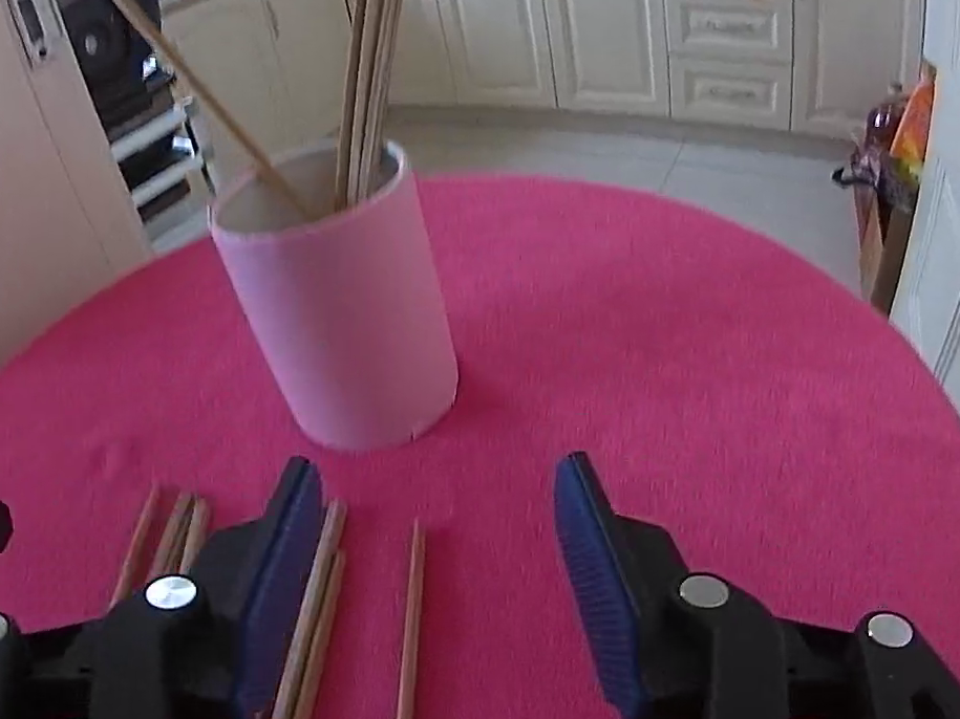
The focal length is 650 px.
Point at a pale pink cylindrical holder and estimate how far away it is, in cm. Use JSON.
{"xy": [343, 306], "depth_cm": 23.0}
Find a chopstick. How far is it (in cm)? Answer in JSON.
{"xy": [413, 585], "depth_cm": 21.3}
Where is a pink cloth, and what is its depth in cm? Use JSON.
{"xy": [746, 410], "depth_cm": 24.7}
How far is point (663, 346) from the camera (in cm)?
28.8
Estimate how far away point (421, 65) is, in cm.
237.7
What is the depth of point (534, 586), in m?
0.207
